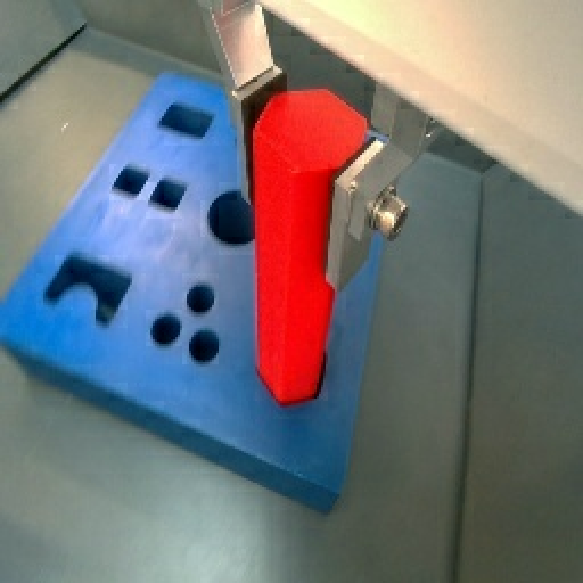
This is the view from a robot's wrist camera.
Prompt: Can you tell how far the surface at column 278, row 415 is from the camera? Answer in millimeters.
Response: Maybe 201 mm.

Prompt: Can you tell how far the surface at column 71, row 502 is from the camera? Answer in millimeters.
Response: Maybe 224 mm.

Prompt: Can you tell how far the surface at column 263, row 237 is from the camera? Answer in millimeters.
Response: Maybe 141 mm.

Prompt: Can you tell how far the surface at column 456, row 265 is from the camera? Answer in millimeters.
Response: Maybe 321 mm.

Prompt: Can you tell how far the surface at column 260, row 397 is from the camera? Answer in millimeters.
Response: Maybe 205 mm.

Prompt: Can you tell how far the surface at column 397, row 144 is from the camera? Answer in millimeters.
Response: Maybe 106 mm.

